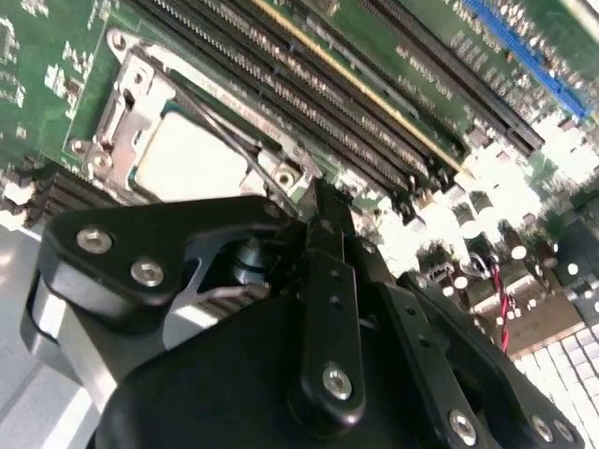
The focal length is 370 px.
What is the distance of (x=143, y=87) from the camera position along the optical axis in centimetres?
14.3

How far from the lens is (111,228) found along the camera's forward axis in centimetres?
7.6

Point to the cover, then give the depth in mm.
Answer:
(122, 104), 149 mm

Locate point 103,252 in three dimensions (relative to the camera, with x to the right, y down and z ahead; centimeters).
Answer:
(-3.7, 0.6, 7.0)

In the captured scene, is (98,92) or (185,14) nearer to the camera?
(185,14)

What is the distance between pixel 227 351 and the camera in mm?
67

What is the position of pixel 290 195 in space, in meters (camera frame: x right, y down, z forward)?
(-0.003, -0.012, 0.166)

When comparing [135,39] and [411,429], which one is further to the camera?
[135,39]

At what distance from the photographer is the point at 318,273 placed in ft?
0.29

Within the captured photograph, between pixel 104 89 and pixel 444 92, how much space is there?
0.443 feet

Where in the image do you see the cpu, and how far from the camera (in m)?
(187, 159), 0.157 m

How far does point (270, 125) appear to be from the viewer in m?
0.15

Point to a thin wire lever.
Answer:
[230, 141]

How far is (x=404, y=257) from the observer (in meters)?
0.19

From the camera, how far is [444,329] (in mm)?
103

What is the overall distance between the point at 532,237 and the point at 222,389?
163 millimetres

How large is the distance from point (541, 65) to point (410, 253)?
0.312 ft

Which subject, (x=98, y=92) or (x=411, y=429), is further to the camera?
(x=98, y=92)

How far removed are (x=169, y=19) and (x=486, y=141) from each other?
0.13 m

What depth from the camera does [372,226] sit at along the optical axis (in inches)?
6.94
